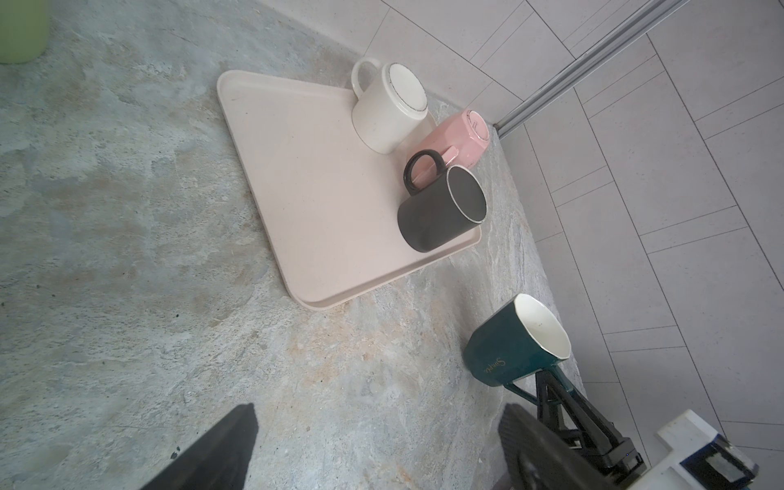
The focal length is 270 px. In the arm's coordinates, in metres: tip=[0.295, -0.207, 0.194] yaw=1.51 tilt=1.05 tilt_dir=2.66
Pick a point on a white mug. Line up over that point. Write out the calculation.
White mug: pixel (390, 109)
Where the gripper would land: (253, 403)
Gap right in the picture ≈ 0.093 m
Gap up in the picture ≈ 0.322 m
Picture right, in the arm's axes = (cos(yaw), sin(yaw)) = (cos(1.51), sin(1.51)) = (0.061, 0.998)
Picture up, in the arm's axes = (-sin(yaw), cos(yaw)) = (-0.998, 0.061)
Move = gap right × picture right + gap up × picture up = 0.093 × (0.061, 0.998) + 0.322 × (-0.998, 0.061) = (-0.316, 0.112) m
New position = tip + move = (0.295, -0.207) + (-0.316, 0.112) = (-0.021, -0.095) m
Length of the move = √((-0.316)² + 0.112²) = 0.335 m
Already lined up (within 0.02 m)? 0.335 ≥ 0.02, so no
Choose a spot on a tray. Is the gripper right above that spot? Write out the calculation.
Tray: pixel (328, 189)
Where the gripper would land: (253, 403)
Gap right in the picture ≈ 0.045 m
Gap up in the picture ≈ 0.222 m
Picture right, in the arm's axes = (cos(yaw), sin(yaw)) = (cos(1.51), sin(1.51)) = (0.061, 0.998)
Picture up, in the arm's axes = (-sin(yaw), cos(yaw)) = (-0.998, 0.061)
Move = gap right × picture right + gap up × picture up = 0.045 × (0.061, 0.998) + 0.222 × (-0.998, 0.061) = (-0.219, 0.058) m
New position = tip + move = (0.295, -0.207) + (-0.219, 0.058) = (0.076, -0.149) m
Length of the move = √((-0.219)² + 0.058²) = 0.227 m
Lined up (within 0.02 m)? 0.227 ≥ 0.02, so no
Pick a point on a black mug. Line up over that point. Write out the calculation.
Black mug: pixel (445, 208)
Where the gripper would land: (253, 403)
Gap right in the picture ≈ 0.165 m
Gap up in the picture ≈ 0.198 m
Picture right, in the arm's axes = (cos(yaw), sin(yaw)) = (cos(1.51), sin(1.51)) = (0.061, 0.998)
Picture up, in the arm's axes = (-sin(yaw), cos(yaw)) = (-0.998, 0.061)
Move = gap right × picture right + gap up × picture up = 0.165 × (0.061, 0.998) + 0.198 × (-0.998, 0.061) = (-0.188, 0.177) m
New position = tip + move = (0.295, -0.207) + (-0.188, 0.177) = (0.107, -0.030) m
Length of the move = √((-0.188)² + 0.177²) = 0.258 m
Already lined up (within 0.02 m)? 0.258 ≥ 0.02, so no
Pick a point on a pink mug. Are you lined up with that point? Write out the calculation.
Pink mug: pixel (458, 138)
Where the gripper would land: (253, 403)
Gap right in the picture ≈ 0.189 m
Gap up in the picture ≈ 0.307 m
Picture right, in the arm's axes = (cos(yaw), sin(yaw)) = (cos(1.51), sin(1.51)) = (0.061, 0.998)
Picture up, in the arm's axes = (-sin(yaw), cos(yaw)) = (-0.998, 0.061)
Move = gap right × picture right + gap up × picture up = 0.189 × (0.061, 0.998) + 0.307 × (-0.998, 0.061) = (-0.295, 0.207) m
New position = tip + move = (0.295, -0.207) + (-0.295, 0.207) = (0.000, 0.000) m
Length of the move = √((-0.295)² + 0.207²) = 0.360 m
Lined up (within 0.02 m)? 0.360 ≥ 0.02, so no
